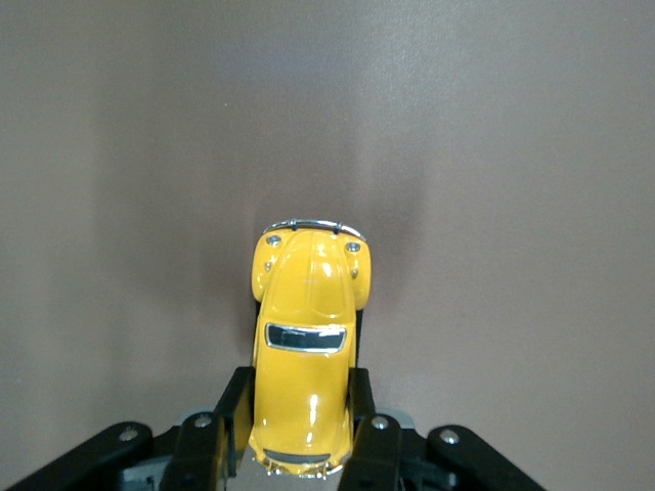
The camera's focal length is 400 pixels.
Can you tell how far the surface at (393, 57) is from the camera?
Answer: 0.160 m
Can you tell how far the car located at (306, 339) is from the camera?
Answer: 0.140 m
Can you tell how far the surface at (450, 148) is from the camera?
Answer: 0.165 m
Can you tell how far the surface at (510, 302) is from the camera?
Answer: 0.174 m
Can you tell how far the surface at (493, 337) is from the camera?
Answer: 0.176 m
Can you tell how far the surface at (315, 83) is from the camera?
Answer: 0.161 m
